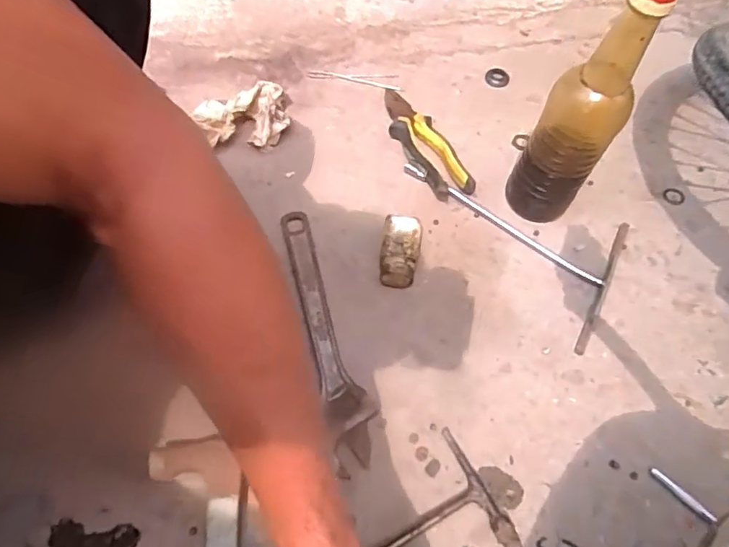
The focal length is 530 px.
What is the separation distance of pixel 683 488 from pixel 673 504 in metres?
0.018

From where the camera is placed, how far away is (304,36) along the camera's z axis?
767mm

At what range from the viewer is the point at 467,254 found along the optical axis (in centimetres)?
60.9

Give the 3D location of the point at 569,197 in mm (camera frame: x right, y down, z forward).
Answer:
(225, -84, 584)

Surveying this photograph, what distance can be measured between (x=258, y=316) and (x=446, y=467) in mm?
303

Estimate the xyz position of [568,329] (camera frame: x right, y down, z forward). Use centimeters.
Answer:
(21.8, 6.0, 56.9)

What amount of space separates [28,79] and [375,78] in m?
0.605

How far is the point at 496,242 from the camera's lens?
618mm

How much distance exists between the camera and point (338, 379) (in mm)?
525

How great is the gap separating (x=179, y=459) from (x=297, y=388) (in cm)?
26.1

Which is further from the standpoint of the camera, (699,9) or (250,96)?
(699,9)

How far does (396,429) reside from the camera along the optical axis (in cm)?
51.1

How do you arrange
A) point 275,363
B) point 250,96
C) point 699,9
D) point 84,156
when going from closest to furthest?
point 84,156, point 275,363, point 250,96, point 699,9

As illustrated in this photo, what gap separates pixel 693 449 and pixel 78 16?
0.589m

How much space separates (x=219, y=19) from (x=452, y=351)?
57.5 centimetres

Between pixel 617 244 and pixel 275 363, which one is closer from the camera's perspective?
pixel 275 363

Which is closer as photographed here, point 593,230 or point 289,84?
point 593,230

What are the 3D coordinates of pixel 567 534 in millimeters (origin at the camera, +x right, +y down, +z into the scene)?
(181, 232, 474)

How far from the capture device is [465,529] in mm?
474

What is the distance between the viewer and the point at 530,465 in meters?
0.500

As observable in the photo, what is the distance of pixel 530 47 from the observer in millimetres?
782

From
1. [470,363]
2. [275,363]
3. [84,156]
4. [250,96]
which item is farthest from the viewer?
[250,96]

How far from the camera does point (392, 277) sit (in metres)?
0.560
